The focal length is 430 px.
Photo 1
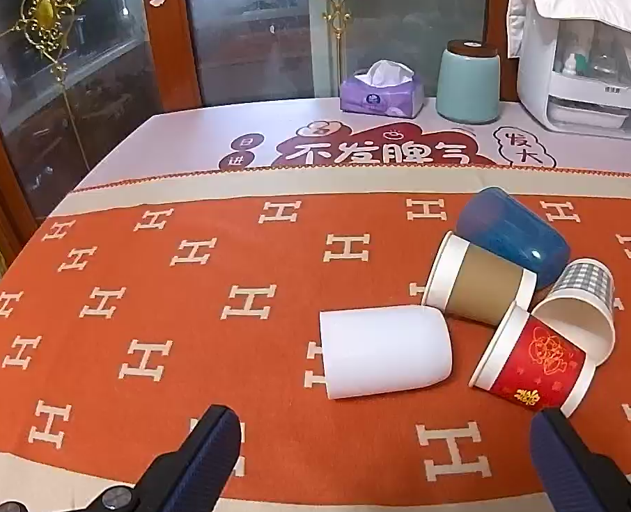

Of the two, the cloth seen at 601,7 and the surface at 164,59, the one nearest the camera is the cloth seen at 601,7.
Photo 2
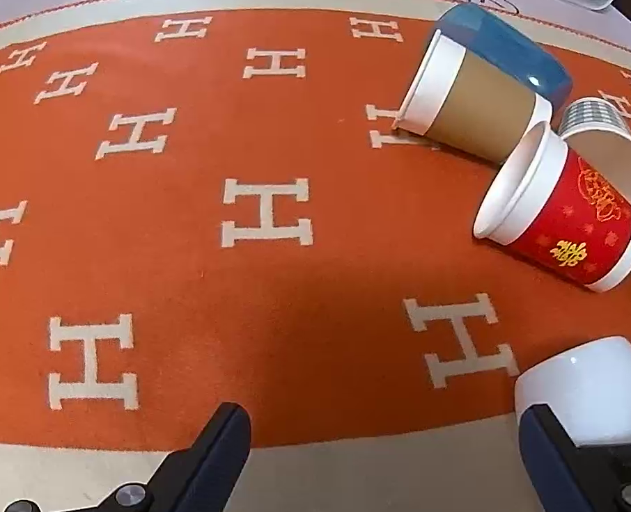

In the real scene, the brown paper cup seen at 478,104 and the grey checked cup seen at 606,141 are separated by 8 centimeters, point to point.
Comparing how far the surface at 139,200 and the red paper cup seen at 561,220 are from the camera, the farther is the surface at 139,200.
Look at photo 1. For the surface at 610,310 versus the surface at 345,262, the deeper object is the surface at 345,262.
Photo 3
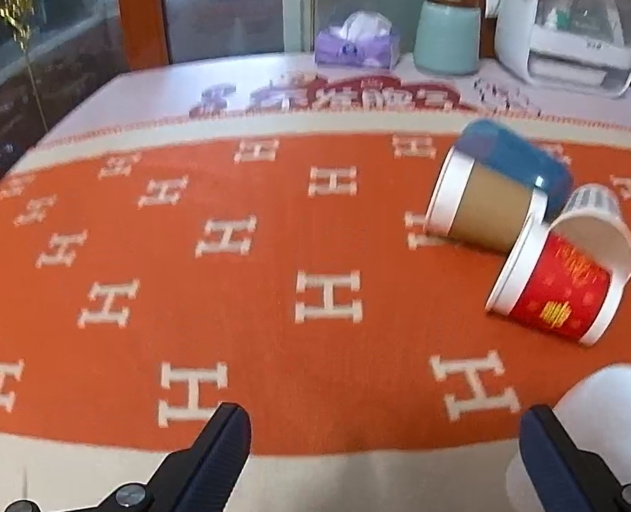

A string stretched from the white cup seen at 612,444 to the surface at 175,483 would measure 15 centimeters.
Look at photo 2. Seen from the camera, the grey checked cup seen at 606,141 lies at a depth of 21 centimeters.
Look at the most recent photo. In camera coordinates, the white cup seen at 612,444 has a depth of 12 centimeters.
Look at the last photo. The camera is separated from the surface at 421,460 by 22 centimeters.
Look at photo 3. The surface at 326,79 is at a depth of 71 centimeters.
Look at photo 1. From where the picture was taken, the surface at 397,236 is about 49 centimeters away.
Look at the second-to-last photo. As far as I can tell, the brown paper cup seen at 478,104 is 23 centimeters from the camera.
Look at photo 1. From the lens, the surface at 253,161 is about 69 centimeters away.
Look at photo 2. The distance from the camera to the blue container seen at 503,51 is 27 centimeters.
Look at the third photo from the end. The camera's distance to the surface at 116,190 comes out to 67 centimeters.
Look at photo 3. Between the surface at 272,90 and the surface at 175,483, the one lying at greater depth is the surface at 272,90.
